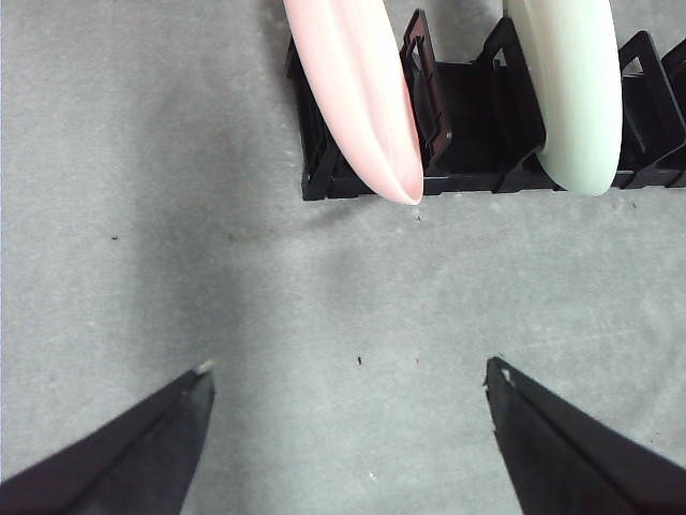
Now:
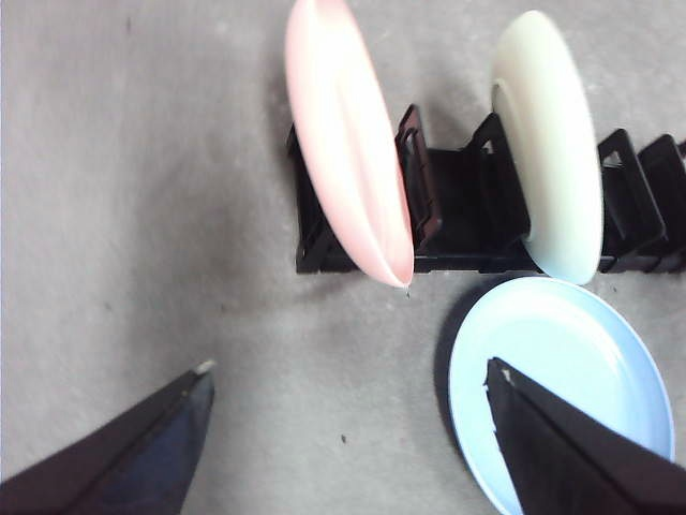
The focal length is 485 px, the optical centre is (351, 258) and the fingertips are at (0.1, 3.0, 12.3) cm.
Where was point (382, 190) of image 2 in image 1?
[388, 108]
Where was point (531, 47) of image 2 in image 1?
out of view
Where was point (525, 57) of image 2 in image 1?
out of view
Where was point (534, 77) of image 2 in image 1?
out of view
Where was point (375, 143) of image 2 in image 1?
[379, 57]
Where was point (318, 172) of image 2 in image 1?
[321, 92]
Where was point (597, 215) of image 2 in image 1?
[616, 125]
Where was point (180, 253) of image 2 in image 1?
[183, 183]
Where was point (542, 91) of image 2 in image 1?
out of view
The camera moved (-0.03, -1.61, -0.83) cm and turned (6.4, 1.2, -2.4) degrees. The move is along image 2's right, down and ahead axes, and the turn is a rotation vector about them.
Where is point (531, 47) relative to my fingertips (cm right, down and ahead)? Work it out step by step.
In image 1: out of view, so can't triangulate
Depth ≈ 30.4 cm
Right of the camera ≈ 11.2 cm
Down from the camera ≈ -13.1 cm
From the fingertips = (right, down, depth) - fingertips = (11.2, -13.1, 30.4) - (0.1, 3.0, 12.3) = (11.1, -16.1, 18.1) cm
Between the fingers? no
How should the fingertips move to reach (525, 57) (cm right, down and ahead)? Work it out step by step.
In image 1: out of view, so can't triangulate
Depth ≈ 30.8 cm
Right of the camera ≈ 11.0 cm
Down from the camera ≈ -12.6 cm
From the fingertips = (right, down, depth) - fingertips = (11.0, -12.6, 30.8) - (0.1, 3.0, 12.3) = (10.9, -15.6, 18.5) cm
Between the fingers? no
